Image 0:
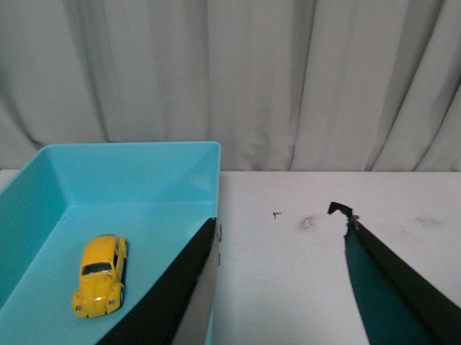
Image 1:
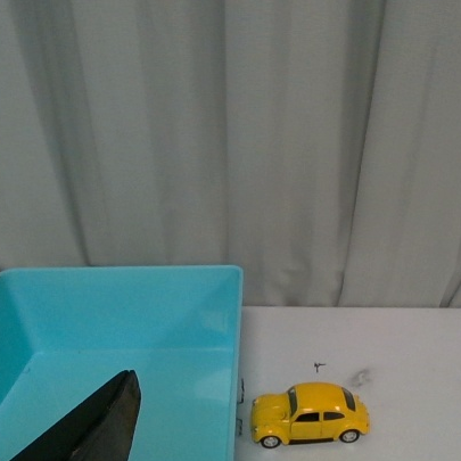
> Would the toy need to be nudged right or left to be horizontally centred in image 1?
left
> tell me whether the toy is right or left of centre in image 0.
left
